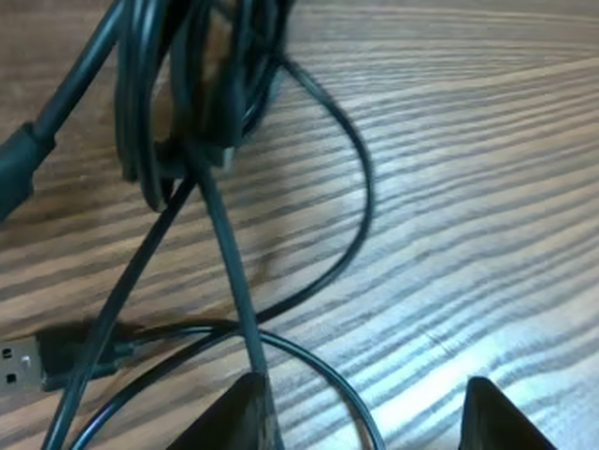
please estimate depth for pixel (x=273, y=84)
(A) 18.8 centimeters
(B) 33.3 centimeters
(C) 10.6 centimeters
A
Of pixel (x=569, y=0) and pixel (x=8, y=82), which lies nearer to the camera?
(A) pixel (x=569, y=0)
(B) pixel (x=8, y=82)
B
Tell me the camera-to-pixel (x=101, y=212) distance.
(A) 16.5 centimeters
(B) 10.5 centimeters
A
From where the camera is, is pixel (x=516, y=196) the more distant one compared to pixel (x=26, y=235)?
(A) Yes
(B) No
A
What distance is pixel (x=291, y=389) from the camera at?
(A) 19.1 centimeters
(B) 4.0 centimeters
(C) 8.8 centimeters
A
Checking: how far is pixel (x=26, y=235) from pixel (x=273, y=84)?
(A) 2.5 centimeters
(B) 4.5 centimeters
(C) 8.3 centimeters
C
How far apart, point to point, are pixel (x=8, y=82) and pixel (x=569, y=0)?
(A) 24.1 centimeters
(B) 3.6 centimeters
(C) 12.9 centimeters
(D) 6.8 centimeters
A
